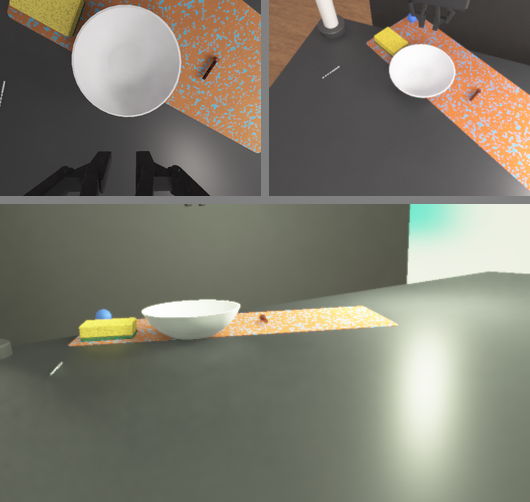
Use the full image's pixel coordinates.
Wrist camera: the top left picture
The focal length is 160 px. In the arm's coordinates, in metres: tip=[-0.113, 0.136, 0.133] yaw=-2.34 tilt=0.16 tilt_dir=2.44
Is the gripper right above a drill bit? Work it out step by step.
Drill bit: pixel (2, 92)
Spot straight below the gripper: (131, 81)
Error right in the picture ≈ -0.257 m
Error up in the picture ≈ -0.021 m
Picture right, in the arm's axes = (cos(yaw), sin(yaw)) = (cos(-2.34), sin(-2.34)) = (-0.696, -0.718)
Picture up, in the arm's axes = (-sin(yaw), cos(yaw)) = (0.718, -0.696)
Move = error right * picture right + error up * picture up = -0.257 * (-0.696, -0.718) + (-0.021) * (0.718, -0.696) = (0.164, 0.199) m
New position = tip + move = (-0.113, 0.136) + (0.164, 0.199) = (0.051, 0.335) m
Length of the move = sqrt(0.164^2 + 0.199^2) = 0.258 m
Lined up (within 0.02 m)? 0.258 >= 0.02, so no
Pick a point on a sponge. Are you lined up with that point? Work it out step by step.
Sponge: pixel (48, 5)
Spot straight below the gripper: (131, 81)
Error right in the picture ≈ -0.121 m
Error up in the picture ≈ 0.122 m
Picture right, in the arm's axes = (cos(yaw), sin(yaw)) = (cos(-2.34), sin(-2.34)) = (-0.696, -0.718)
Picture up, in the arm's axes = (-sin(yaw), cos(yaw)) = (0.718, -0.696)
Move = error right * picture right + error up * picture up = -0.121 * (-0.696, -0.718) + 0.122 * (0.718, -0.696) = (0.172, 0.002) m
New position = tip + move = (-0.113, 0.136) + (0.172, 0.002) = (0.059, 0.138) m
Length of the move = sqrt(0.172^2 + 0.002^2) = 0.172 m
Lined up (within 0.02 m)? 0.172 >= 0.02, so no
